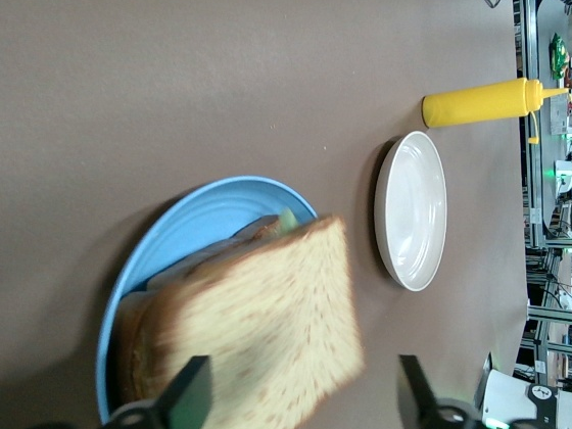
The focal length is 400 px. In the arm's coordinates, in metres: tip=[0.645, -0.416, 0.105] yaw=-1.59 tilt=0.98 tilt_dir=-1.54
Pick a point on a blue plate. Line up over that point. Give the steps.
Blue plate: at (221, 207)
Going straight down, the gripper lands at: (217, 344)
Error right in the image ≈ 0.049 m
Error up in the image ≈ 0.067 m
Image right, in the arm's axes = (cos(yaw), sin(yaw)) = (cos(-1.59), sin(-1.59)) = (-0.019, -1.000)
Image up, in the arm's axes = (-sin(yaw), cos(yaw)) = (1.000, -0.019)
Move = error right × image right + error up × image up = 0.049 × (-0.019, -1.000) + 0.067 × (1.000, -0.019) = (0.066, -0.050) m
Goal = tip + move = (0.645, -0.416) + (0.066, -0.050) = (0.711, -0.466) m
Distance to move = √(0.066² + (-0.050)²) = 0.083 m
Lined up before the move (within 0.02 m)? 0.083 ≥ 0.02, so no
